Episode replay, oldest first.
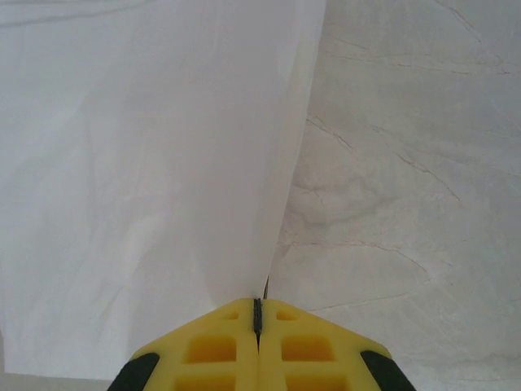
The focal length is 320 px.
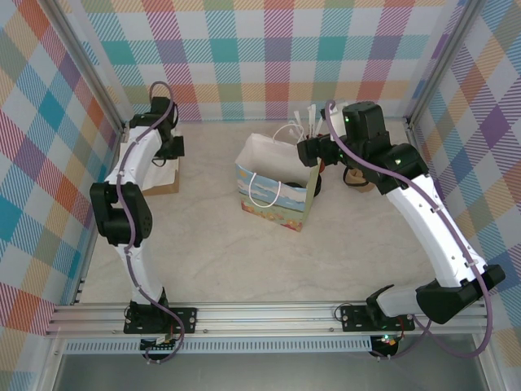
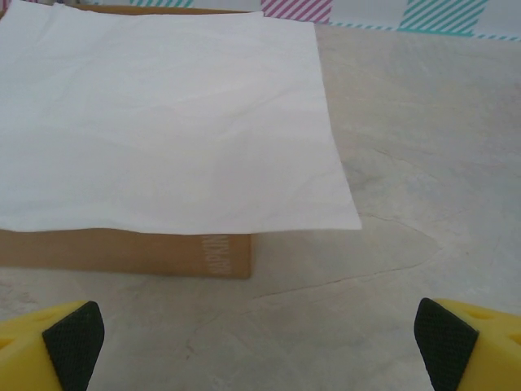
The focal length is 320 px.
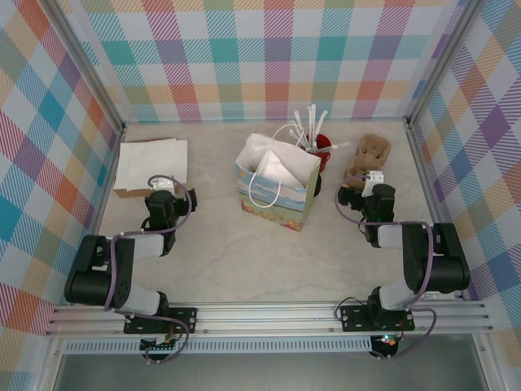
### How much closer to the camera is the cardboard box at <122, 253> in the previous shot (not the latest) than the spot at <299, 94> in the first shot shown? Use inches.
2.5

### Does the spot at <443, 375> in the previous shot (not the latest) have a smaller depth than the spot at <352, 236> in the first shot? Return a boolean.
True

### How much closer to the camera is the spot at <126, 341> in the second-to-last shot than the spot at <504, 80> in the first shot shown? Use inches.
2.1

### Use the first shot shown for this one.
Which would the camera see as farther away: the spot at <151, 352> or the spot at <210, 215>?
spot at <210, 215>

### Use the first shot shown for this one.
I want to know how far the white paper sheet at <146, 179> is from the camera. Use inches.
6.6

